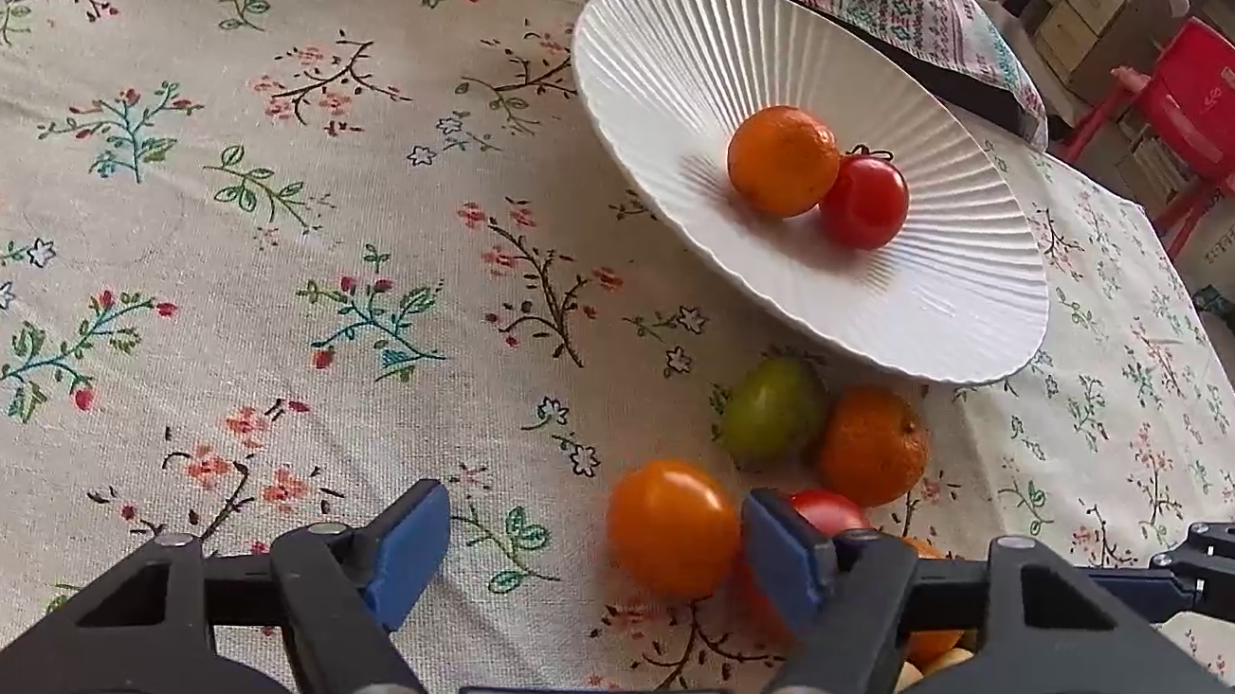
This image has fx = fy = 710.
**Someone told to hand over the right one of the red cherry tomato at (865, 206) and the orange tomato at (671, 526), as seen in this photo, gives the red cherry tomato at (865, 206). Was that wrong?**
No.

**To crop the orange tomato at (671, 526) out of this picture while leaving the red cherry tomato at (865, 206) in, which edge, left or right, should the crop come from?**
Left.

